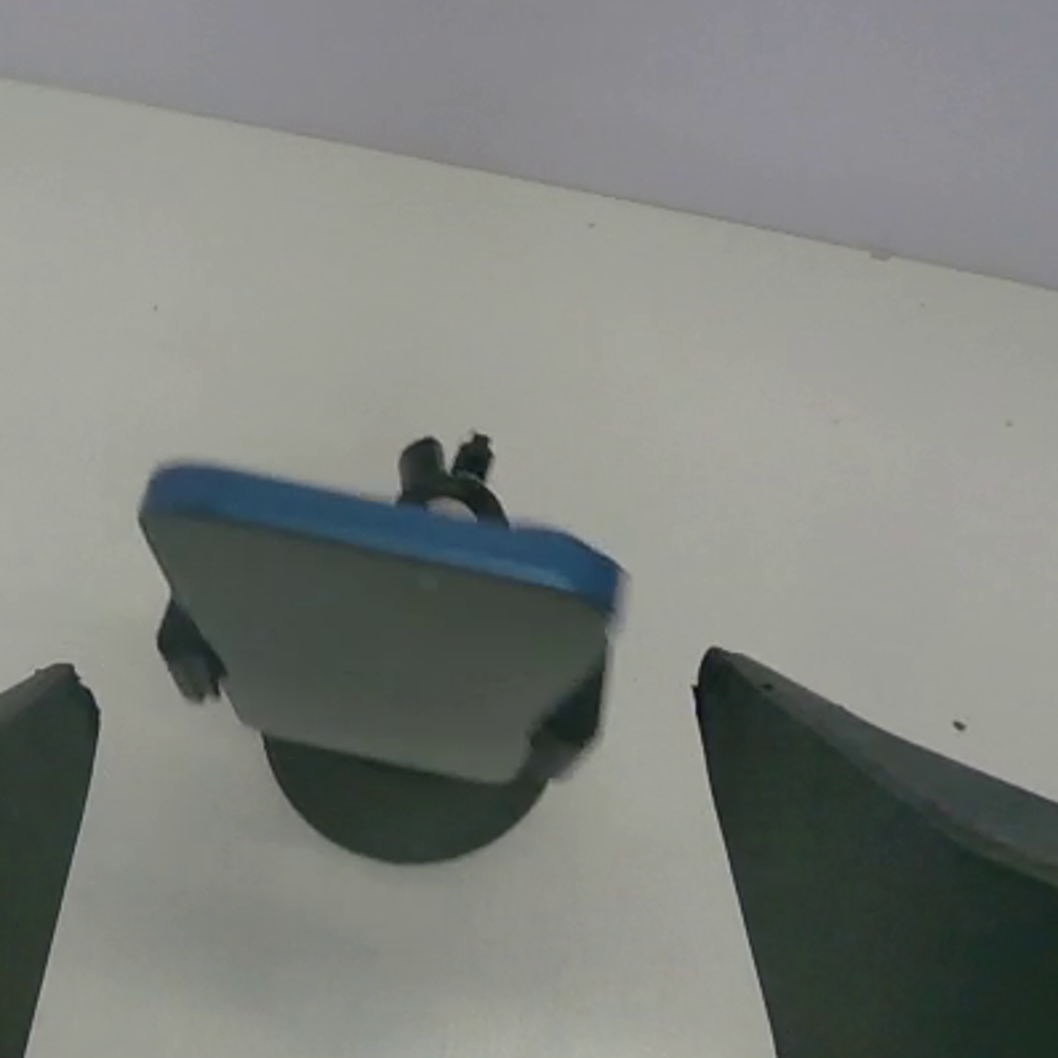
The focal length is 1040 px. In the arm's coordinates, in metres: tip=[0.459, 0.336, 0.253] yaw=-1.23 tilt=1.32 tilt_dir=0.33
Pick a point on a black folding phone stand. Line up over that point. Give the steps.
Black folding phone stand: pixel (411, 651)
Spot straight below the gripper: (372, 896)
Offset right in the picture ≈ 0.004 m
Offset up in the picture ≈ 0.014 m
Picture right, in the arm's axes = (cos(yaw), sin(yaw)) = (cos(-1.23), sin(-1.23)) = (0.334, -0.942)
Picture up, in the arm's axes = (-sin(yaw), cos(yaw)) = (0.942, 0.334)
Move = offset right * picture right + offset up * picture up = 0.004 * (0.334, -0.942) + 0.014 * (0.942, 0.334) = (0.015, 0.001) m
Target = tip + move = (0.459, 0.336) + (0.015, 0.001) = (0.474, 0.337) m
Length of the move = sqrt(0.015^2 + 0.001^2) = 0.015 m
Already lined up (within 0.02 m)? 0.015 < 0.02, so yes
